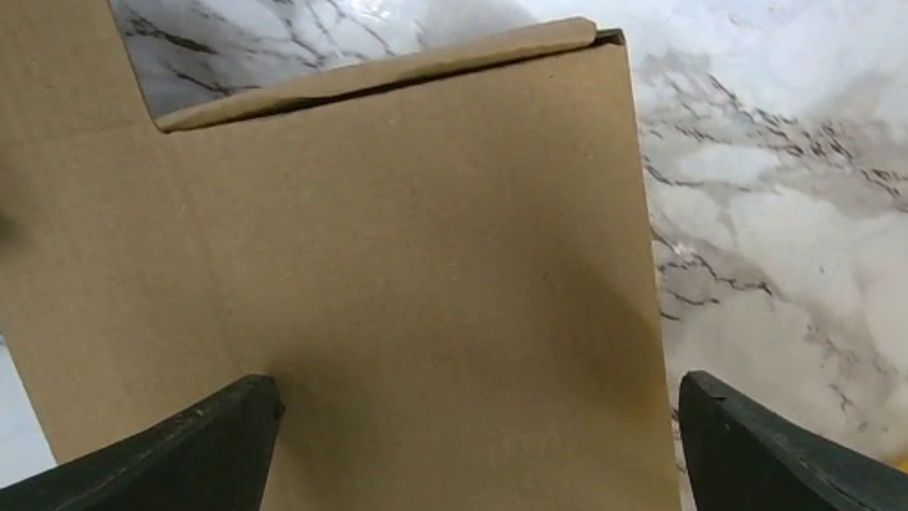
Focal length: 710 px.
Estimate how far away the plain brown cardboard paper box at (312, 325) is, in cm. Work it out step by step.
Actual span ≈ 13.6 cm
Endpoints: (17, 359), (652, 286)
Apparent span = √((652 - 17)² + (359 - 286)²) = 639 px
Distance from the camera = focal length × actual span / apparent span = 710 × 13.6 / 639 = 15.1 cm
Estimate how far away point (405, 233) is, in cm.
14.4
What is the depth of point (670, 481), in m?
0.167
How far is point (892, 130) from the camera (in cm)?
20.8
